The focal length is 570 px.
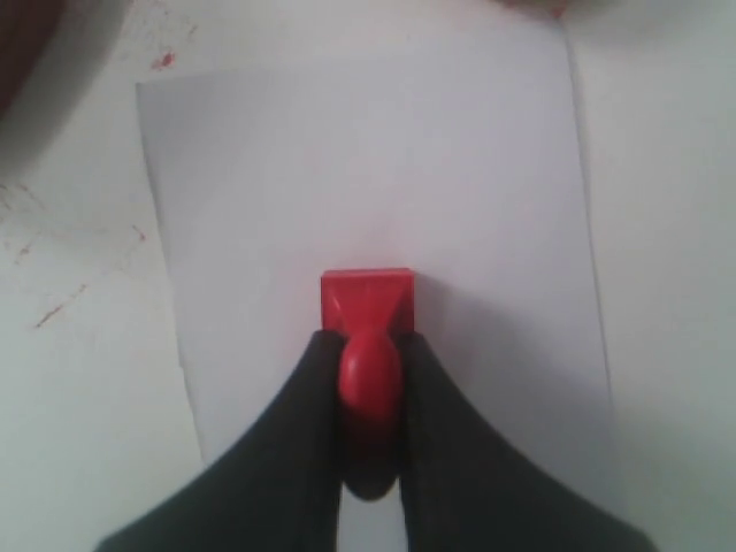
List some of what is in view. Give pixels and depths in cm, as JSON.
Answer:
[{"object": "white paper", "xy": [368, 173], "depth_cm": 13.5}, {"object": "red stamp", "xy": [366, 301], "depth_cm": 11.7}]

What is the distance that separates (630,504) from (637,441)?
0.016 m

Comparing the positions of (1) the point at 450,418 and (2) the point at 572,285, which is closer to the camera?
(1) the point at 450,418

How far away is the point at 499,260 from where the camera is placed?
13.5cm

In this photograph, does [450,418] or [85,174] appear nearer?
[450,418]

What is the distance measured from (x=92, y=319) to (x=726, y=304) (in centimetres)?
14.9

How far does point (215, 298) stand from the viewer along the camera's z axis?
0.452 ft

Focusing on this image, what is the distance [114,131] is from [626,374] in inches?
5.22

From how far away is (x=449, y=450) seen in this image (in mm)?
78

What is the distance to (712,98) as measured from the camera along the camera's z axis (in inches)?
5.04

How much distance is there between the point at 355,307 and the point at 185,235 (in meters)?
0.049

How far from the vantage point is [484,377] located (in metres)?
0.135

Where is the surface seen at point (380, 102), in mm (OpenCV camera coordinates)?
(3, -35, 134)

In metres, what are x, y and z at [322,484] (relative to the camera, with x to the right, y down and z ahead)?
(-0.006, 0.034, 0.082)

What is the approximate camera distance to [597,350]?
133mm

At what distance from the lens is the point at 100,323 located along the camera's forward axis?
0.139 m

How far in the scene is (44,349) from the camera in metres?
0.140

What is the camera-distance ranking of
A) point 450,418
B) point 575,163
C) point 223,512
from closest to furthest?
point 223,512 → point 450,418 → point 575,163
